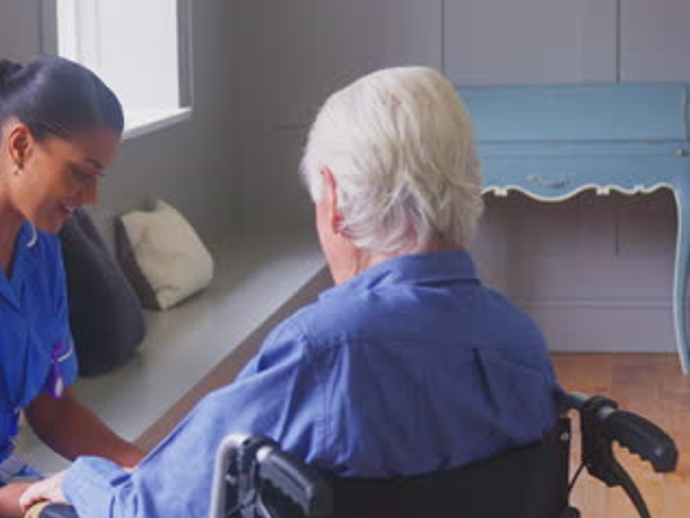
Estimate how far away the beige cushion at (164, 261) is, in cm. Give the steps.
Edge pixels: (131, 210), (182, 302)
Actual size: about 31.2 cm
Size in pixels = sqrt((182 - 131)^2 + (302 - 210)^2) = 105 px
Focal length: about 1660 px
Distance from the camera = focal length * actual size / size in pixels = 1660 * 31.2 / 105 = 493.3 cm
